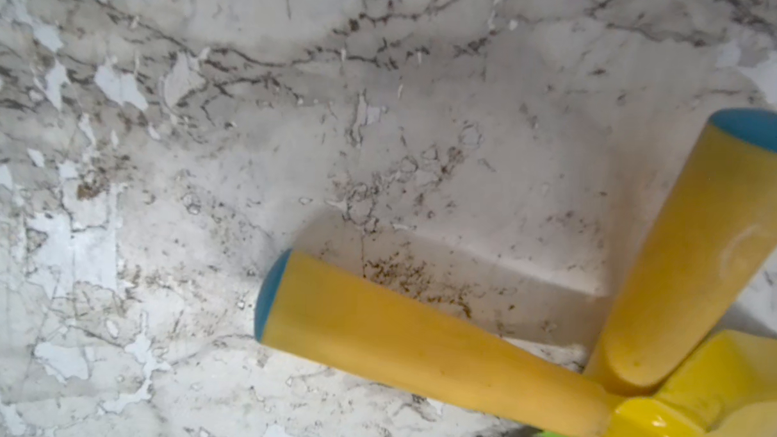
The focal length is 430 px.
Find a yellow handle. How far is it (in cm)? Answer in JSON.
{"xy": [334, 319], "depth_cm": 10.9}
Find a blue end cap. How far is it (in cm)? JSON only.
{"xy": [269, 287], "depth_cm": 10.9}
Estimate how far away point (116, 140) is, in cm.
11.2
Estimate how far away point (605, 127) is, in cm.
12.4
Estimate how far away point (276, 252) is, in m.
0.128
